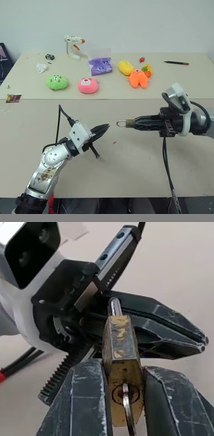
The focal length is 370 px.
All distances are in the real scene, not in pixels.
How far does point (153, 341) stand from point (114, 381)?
93mm

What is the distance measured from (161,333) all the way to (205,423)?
0.121m

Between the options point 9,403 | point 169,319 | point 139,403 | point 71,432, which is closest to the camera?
point 71,432

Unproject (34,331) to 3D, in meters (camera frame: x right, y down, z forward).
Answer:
(-0.045, 0.002, 0.230)

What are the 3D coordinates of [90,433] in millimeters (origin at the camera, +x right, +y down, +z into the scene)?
(-3, 19, 65)

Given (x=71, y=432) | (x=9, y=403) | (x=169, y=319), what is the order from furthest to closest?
1. (x=9, y=403)
2. (x=169, y=319)
3. (x=71, y=432)

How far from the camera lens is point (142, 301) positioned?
0.214 meters

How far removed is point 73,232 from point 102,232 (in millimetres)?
58

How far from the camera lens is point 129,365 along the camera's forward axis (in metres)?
0.095

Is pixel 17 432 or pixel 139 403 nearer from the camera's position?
pixel 139 403

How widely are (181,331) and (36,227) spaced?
90mm

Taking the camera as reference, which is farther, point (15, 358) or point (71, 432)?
point (15, 358)

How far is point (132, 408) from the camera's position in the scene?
3.99 inches

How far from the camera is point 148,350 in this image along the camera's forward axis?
0.633ft

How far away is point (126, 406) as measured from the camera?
9.7 centimetres

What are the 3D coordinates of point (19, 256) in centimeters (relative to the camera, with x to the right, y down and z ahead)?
(-4.4, -3.6, 18.6)

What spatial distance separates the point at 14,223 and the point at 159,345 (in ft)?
0.304

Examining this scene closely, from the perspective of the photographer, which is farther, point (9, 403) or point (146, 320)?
point (9, 403)

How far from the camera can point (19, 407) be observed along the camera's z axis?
330 millimetres

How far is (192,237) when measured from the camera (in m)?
0.431

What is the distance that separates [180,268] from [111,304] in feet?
0.814

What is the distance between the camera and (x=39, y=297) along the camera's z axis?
0.216 metres

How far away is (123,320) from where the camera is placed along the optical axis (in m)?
0.115
